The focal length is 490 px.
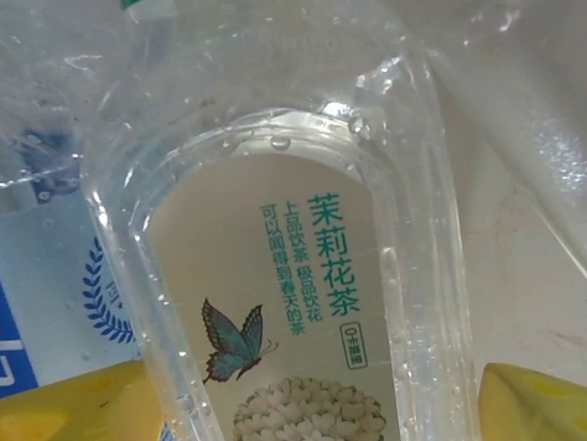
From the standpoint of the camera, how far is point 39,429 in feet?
0.24

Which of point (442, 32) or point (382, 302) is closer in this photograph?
point (382, 302)

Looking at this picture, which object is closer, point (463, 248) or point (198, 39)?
point (198, 39)

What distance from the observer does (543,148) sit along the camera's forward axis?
0.361 ft

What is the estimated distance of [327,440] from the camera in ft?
0.27

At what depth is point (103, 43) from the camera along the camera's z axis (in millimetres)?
113

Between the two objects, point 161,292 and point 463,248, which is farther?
point 463,248

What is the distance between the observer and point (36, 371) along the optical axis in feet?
0.28

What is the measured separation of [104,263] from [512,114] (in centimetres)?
9.1

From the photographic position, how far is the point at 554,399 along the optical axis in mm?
74

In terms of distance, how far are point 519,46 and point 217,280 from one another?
81 mm

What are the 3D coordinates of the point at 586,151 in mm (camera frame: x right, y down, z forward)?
(68, -16, 109)

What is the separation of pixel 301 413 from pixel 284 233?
0.03 metres

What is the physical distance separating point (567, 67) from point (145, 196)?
92 mm

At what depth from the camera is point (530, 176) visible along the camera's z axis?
0.372 ft

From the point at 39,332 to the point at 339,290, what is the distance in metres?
0.05

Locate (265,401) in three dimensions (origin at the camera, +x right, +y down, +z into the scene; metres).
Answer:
(-0.005, 0.030, 0.081)

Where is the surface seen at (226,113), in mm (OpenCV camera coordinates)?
(-10, -16, 74)

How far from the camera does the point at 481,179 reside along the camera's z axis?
0.379 feet

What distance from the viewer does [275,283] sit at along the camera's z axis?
74 mm
